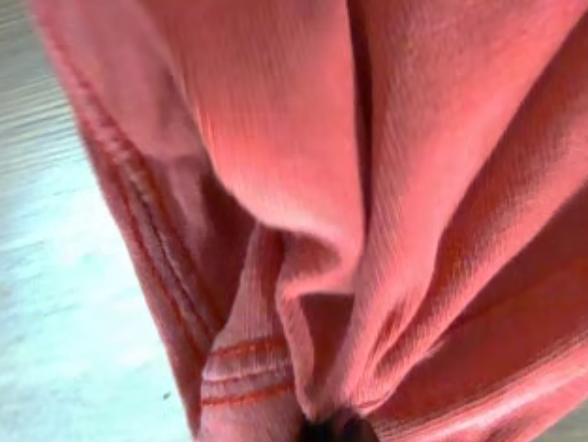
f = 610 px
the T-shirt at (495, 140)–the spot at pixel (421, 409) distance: 86 millimeters
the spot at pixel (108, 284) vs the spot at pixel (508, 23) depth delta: 101 millimeters
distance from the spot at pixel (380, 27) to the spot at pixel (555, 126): 50 millimeters
